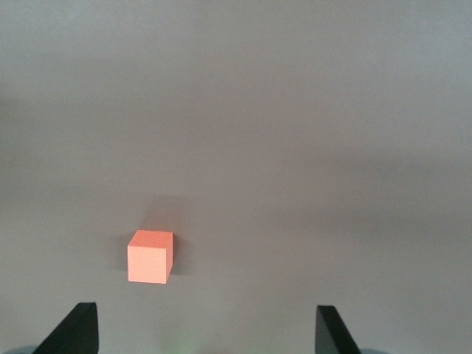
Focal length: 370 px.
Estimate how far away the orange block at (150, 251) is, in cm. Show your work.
Actual size ≈ 8.4 cm
Endpoints: (150, 230), (150, 282)
Size in the image = 282 - 230 = 52 px
Depth = focal length · actual size / size in the image = 370 · 8.4 / 52 = 59.8 cm
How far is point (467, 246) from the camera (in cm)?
62.8
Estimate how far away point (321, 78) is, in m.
0.544
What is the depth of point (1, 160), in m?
0.591
